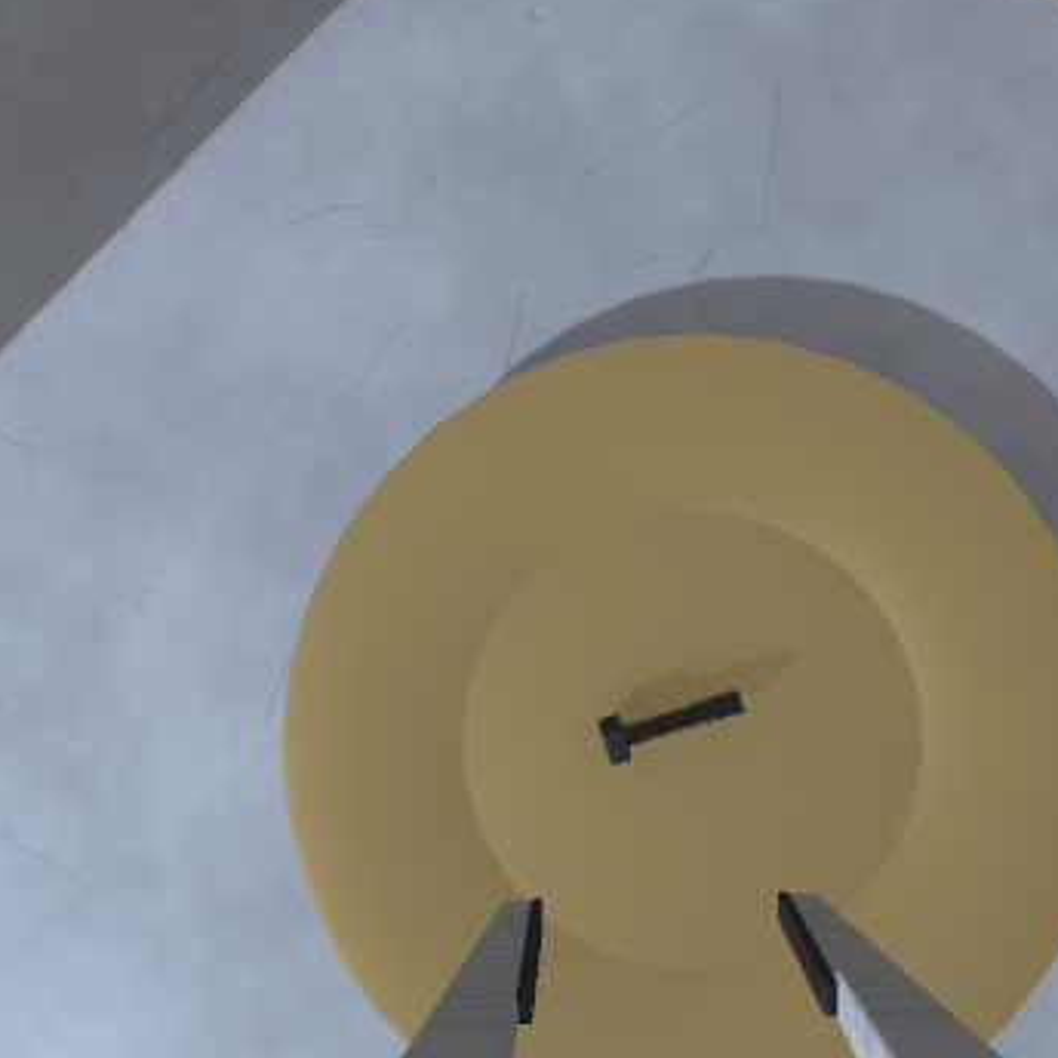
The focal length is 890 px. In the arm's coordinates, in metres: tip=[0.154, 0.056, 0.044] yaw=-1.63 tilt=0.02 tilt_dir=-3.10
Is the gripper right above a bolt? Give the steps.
Bolt: pixel (665, 724)
Going straight down, the gripper lands at: (628, 738)
Gap right in the image ≈ 0.011 m
Gap up in the image ≈ 0.004 m
Image right, in the arm's axes = (cos(yaw), sin(yaw)) = (cos(-1.63), sin(-1.63)) = (-0.059, -0.998)
Image up, in the arm's axes = (-sin(yaw), cos(yaw)) = (0.998, -0.059)
Move = gap right * image right + gap up * image up = 0.011 * (-0.059, -0.998) + 0.004 * (0.998, -0.059) = (0.003, -0.011) m
Goal = tip + move = (0.154, 0.056) + (0.003, -0.011) = (0.157, 0.045) m
Length of the move = sqrt(0.003^2 + (-0.011)^2) = 0.011 m
Lined up (within 0.02 m)? 0.011 < 0.02, so yes
